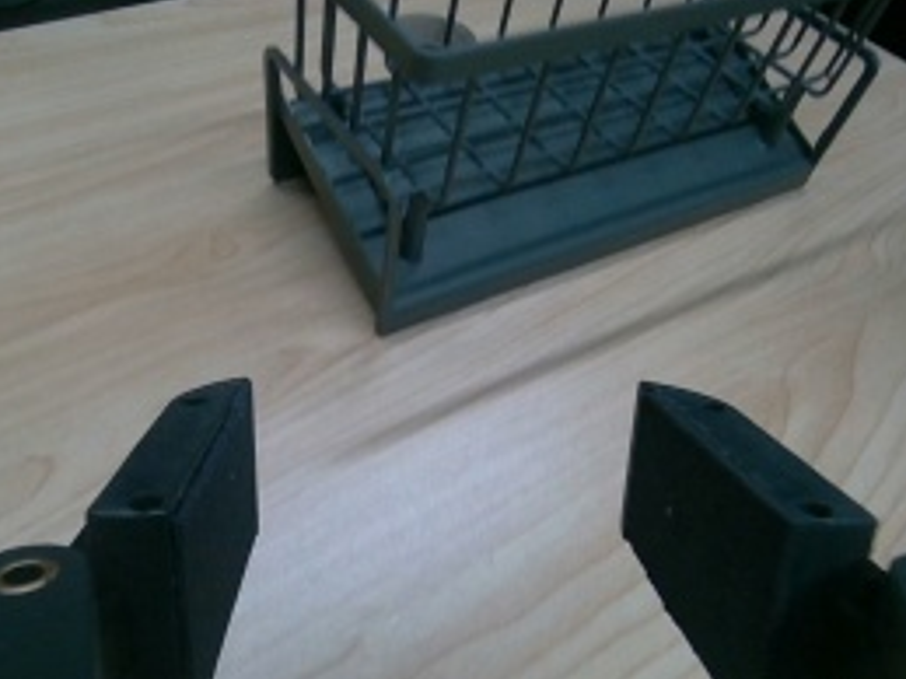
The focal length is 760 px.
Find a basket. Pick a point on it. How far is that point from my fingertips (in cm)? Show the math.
Where the fingertips would meet: at (435, 446), depth ≈ 11.4 cm
Basket: at (697, 89), depth ≈ 33.4 cm
Forward = object depth − fingertip depth = 33.4 − 11.4 = 22.0 cm
Right of the fingertips ≈ 13.5 cm
Down from the fingertips ≈ -14.3 cm
Distance = √(forward² + right² + down²) = √(22.0² + 13.5² + (-14.3)²) = 29.5 cm
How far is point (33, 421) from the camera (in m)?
0.231
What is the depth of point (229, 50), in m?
0.368
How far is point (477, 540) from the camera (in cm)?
22.4
